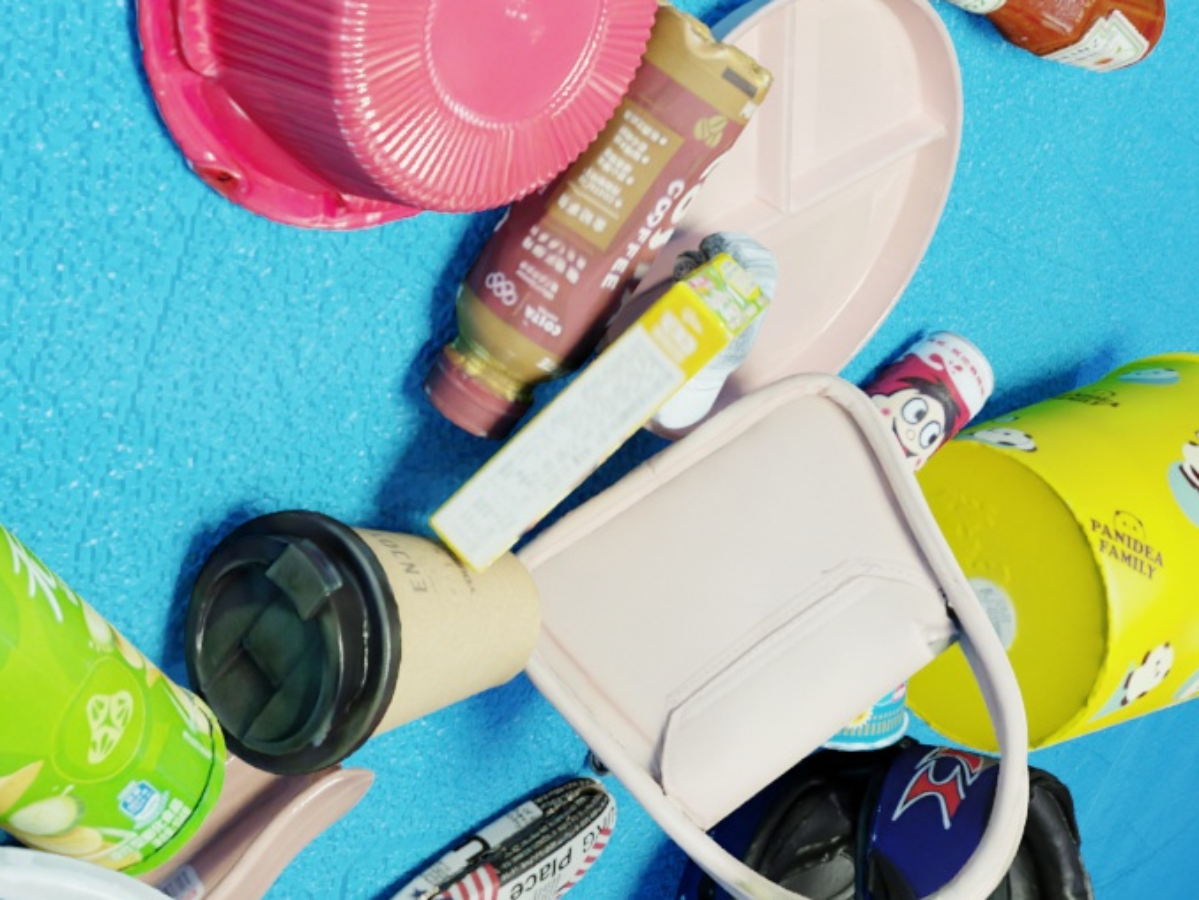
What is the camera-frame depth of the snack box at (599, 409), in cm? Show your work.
Edges: (451, 551), (749, 270)
Physical span across the view ≈ 16.1 cm
Apparent span = √((749 − 451)² + (551 − 270)²) = 410 px
Focal length ≈ 1620 px
Distance from the camera = focal length × physical span / apparent span = 1620 × 16.1 / 410 = 63.6 cm
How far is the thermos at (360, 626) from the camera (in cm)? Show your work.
Edges: (183, 637), (538, 637)
Physical span across the view ≈ 13.5 cm
Apparent span = 538 − 183 = 355 px
Distance from the camera = focal length × physical span / apparent span = 1620 × 13.5 / 355 = 61.6 cm
